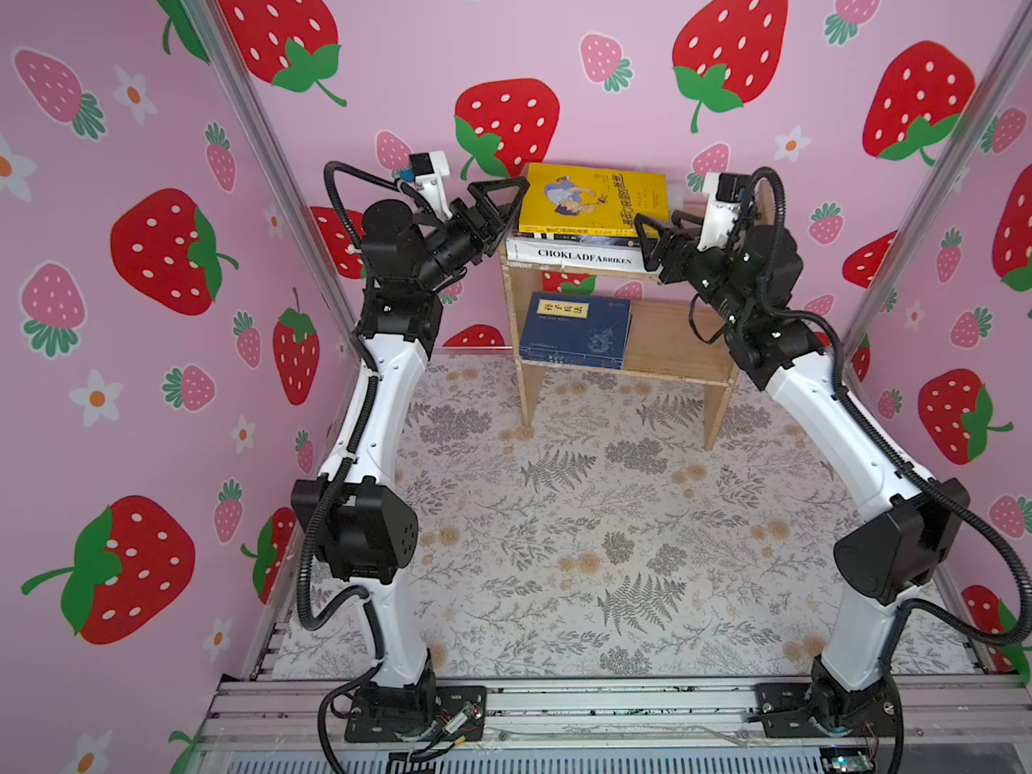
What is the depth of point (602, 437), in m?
1.084
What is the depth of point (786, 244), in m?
0.555
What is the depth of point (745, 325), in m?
0.596
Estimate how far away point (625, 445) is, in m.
1.069
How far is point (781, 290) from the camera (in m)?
0.564
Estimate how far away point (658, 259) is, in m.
0.648
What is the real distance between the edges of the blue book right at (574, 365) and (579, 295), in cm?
13.8
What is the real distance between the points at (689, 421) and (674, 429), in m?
0.040
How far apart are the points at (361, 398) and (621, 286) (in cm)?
74.2
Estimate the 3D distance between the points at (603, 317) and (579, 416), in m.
0.277
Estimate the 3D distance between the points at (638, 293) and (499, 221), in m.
0.588
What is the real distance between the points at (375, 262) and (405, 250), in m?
0.036
